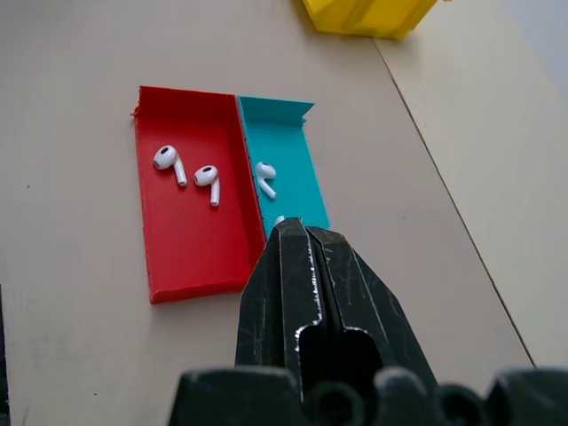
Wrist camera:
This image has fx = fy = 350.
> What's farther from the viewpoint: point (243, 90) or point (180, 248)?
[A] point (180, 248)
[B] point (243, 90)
[B] point (243, 90)
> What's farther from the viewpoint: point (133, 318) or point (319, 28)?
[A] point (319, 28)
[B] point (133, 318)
[A] point (319, 28)
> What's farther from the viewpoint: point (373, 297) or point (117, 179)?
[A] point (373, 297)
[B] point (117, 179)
[B] point (117, 179)
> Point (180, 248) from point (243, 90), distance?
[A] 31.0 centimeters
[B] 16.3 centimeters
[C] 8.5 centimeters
[B] 16.3 centimeters
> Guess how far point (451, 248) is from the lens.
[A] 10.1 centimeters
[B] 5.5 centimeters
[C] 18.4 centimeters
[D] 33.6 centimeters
[D] 33.6 centimeters
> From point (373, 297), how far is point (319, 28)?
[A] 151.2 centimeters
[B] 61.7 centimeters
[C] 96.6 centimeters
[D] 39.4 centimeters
[D] 39.4 centimeters
